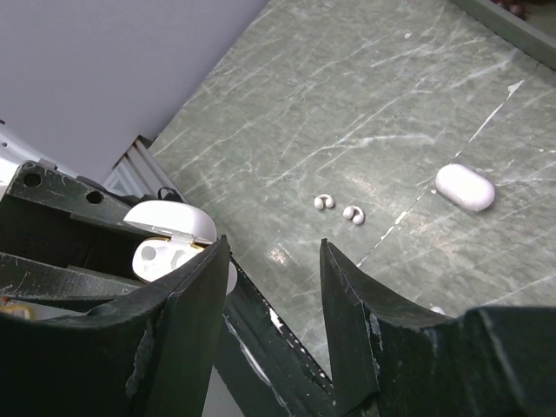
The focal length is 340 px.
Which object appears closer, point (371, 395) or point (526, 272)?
point (371, 395)

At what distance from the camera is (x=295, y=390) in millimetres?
419

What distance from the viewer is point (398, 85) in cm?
49.4

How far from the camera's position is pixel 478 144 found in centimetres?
41.6

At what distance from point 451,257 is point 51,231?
1.254ft

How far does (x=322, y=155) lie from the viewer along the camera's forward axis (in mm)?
515

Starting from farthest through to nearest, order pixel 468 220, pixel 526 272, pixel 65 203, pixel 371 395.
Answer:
1. pixel 468 220
2. pixel 526 272
3. pixel 65 203
4. pixel 371 395

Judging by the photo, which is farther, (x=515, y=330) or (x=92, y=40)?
(x=92, y=40)

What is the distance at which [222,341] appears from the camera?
48.6 cm

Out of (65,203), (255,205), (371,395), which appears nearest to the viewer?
(371,395)

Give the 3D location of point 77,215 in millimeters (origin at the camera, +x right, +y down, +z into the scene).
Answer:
(-114, 5, 186)

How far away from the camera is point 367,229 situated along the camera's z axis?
1.464ft

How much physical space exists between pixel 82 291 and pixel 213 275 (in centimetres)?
9.9

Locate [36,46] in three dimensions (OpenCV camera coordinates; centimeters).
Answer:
(-39.9, -25.8, 54.5)

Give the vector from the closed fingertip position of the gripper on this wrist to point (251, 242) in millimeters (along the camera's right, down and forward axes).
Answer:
(-45, 37, 374)

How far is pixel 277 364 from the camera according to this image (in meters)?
0.441

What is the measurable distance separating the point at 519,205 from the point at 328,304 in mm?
359

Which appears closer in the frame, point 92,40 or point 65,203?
point 65,203

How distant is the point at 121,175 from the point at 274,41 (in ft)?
1.390

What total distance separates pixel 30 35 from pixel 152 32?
0.192 meters

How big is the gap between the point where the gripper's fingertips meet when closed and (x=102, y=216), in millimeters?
103

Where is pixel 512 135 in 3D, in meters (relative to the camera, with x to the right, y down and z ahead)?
(0.271, -0.084, 0.402)

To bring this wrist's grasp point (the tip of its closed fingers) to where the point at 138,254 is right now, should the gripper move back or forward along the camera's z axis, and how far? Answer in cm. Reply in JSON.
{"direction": "forward", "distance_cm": 2.6}

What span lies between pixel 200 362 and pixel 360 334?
5.8cm

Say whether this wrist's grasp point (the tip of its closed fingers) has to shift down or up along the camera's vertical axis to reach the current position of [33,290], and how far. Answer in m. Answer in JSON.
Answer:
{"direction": "down", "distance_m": 0.025}

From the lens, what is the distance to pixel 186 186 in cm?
63.2

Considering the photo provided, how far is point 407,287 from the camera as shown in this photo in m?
0.401
